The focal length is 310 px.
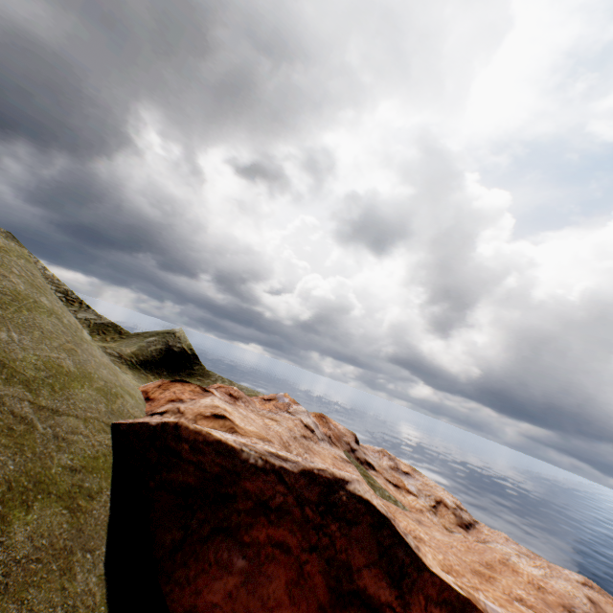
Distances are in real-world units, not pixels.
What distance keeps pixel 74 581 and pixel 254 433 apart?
8092 millimetres

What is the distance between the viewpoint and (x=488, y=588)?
545 inches

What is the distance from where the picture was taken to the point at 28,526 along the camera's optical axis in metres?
7.57

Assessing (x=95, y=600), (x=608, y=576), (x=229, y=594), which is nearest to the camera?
(x=95, y=600)

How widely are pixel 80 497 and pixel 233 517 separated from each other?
15.9ft

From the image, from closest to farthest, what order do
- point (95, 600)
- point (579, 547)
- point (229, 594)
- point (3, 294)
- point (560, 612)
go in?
point (95, 600) < point (229, 594) < point (3, 294) < point (560, 612) < point (579, 547)

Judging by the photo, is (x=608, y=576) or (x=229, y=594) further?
(x=608, y=576)

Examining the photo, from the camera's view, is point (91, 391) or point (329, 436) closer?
point (91, 391)

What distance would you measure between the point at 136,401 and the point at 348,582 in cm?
1164

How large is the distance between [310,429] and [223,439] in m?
11.6

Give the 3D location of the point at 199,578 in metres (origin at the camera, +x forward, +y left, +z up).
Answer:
(9.83, 3.42, -8.74)

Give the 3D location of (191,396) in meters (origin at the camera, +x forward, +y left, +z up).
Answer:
(16.89, 6.36, -4.94)

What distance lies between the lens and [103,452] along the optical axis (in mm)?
10633

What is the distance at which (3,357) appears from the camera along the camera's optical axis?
9.57 m

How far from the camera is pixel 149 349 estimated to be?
30047mm

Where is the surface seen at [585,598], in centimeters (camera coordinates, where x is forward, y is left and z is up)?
(2311, -2105, -2199)

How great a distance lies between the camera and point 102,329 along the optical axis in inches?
1332

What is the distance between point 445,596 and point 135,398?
15.0m

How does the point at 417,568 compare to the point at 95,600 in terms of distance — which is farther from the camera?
the point at 417,568

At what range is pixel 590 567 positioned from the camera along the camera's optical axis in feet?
209

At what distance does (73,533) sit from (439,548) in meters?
15.9

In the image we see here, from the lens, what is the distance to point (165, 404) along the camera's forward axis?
1545cm

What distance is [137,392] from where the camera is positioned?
53.5 ft
